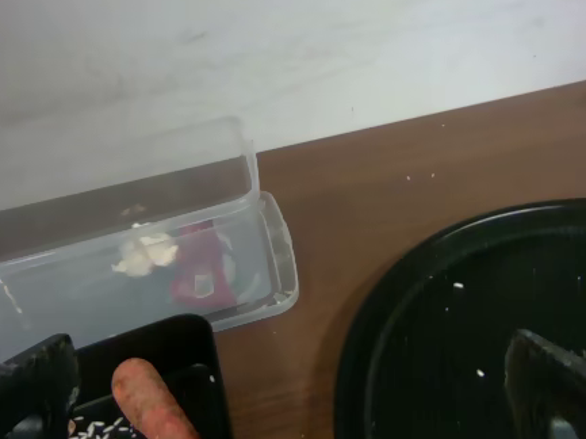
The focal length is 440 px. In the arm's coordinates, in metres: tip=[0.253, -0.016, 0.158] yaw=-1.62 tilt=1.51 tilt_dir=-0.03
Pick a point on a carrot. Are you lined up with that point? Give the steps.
Carrot: pixel (150, 408)
Spot straight below the gripper: below the image
Error right in the image ~ -0.113 m
Error up in the image ~ 0.097 m
Image right, in the arm's axes = (cos(yaw), sin(yaw)) = (cos(-1.62), sin(-1.62)) = (-0.049, -0.999)
Image up, in the arm's axes = (-sin(yaw), cos(yaw)) = (0.999, -0.049)
Move = error right * image right + error up * image up = -0.113 * (-0.049, -0.999) + 0.097 * (0.999, -0.049) = (0.102, 0.108) m
Goal = tip + move = (0.253, -0.016) + (0.102, 0.108) = (0.355, 0.092) m
Length of the move = sqrt(0.102**2 + 0.108**2) = 0.149 m
Lined up (within 0.02 m)? 0.149 >= 0.02, so no
